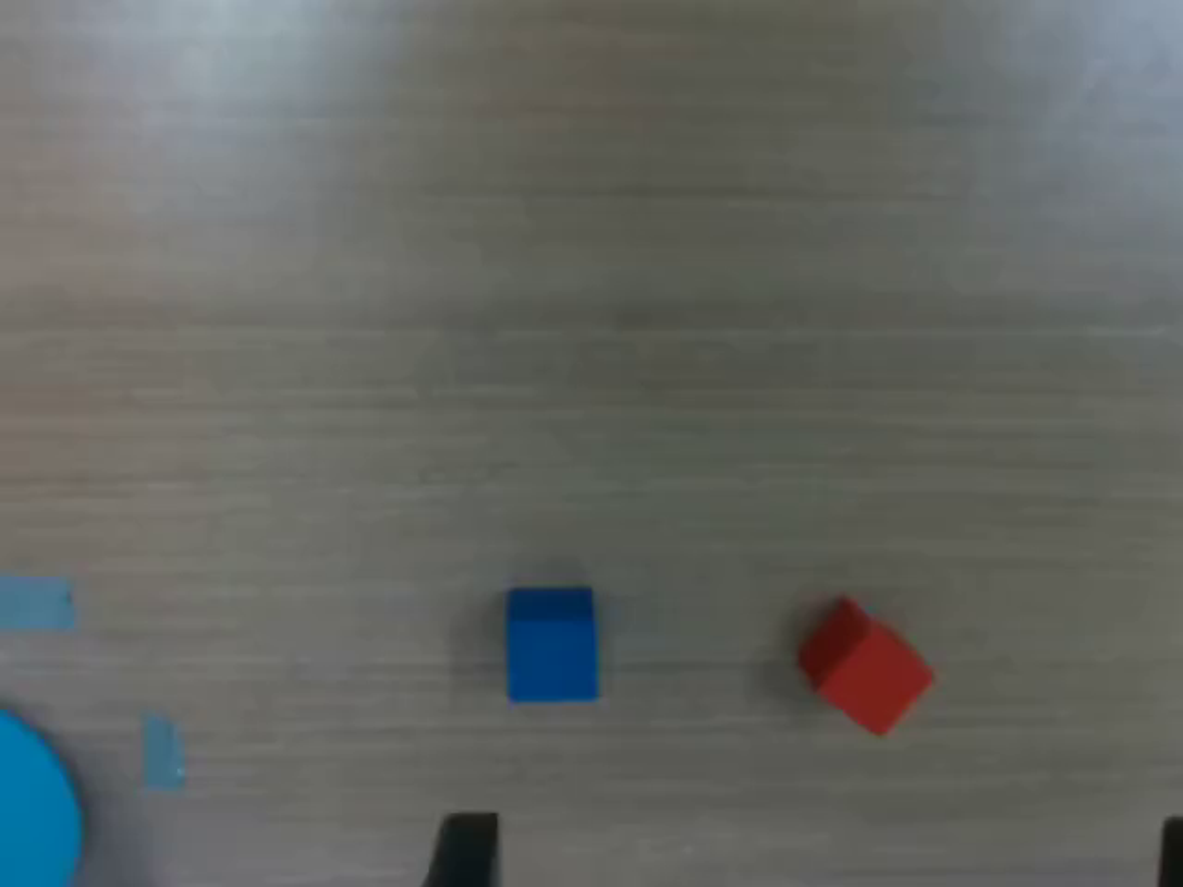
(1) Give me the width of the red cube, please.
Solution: 0.034 m
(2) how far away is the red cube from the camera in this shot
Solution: 0.327 m
